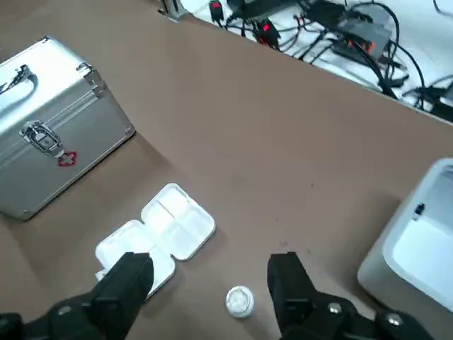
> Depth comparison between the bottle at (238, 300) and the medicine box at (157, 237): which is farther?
medicine box
